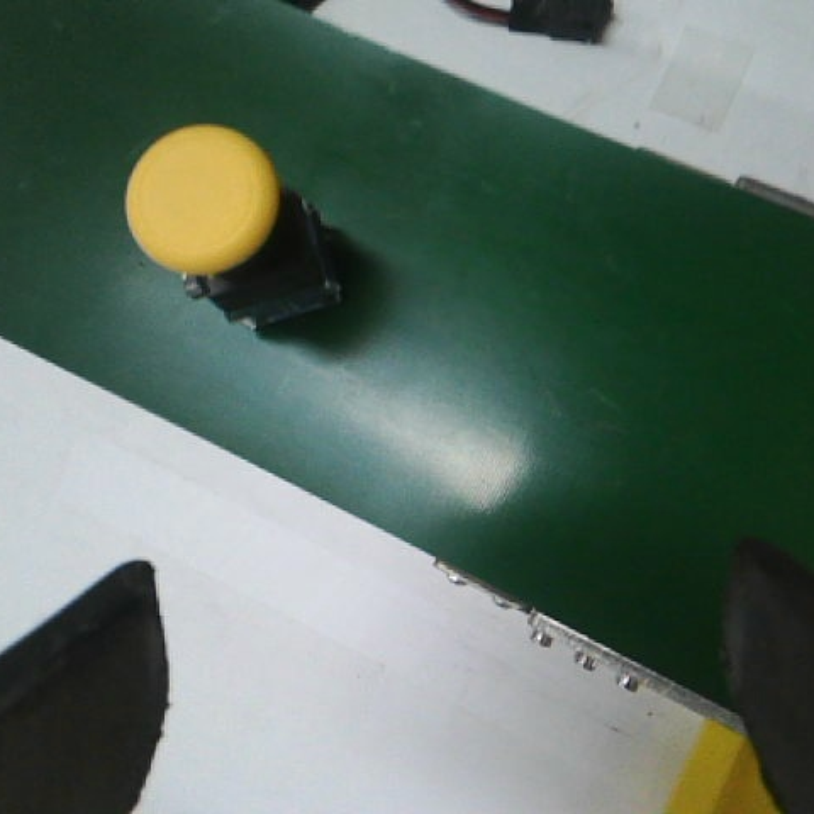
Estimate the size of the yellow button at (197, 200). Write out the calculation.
Actual span ≈ 3.8 cm
Edge pixels: (126, 200), (278, 200)
Apparent span = 278 - 126 = 152 px
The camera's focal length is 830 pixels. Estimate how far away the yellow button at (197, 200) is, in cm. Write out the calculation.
Distance from the camera = focal length * actual span / apparent span = 830 * 3.8 / 152 = 20.8 cm
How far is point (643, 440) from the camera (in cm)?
25.3
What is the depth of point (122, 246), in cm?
27.8
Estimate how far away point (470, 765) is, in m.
0.311
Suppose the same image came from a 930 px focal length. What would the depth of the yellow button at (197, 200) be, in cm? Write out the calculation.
Distance from the camera = focal length * actual span / apparent span = 930 * 3.8 / 152 = 23.2 cm
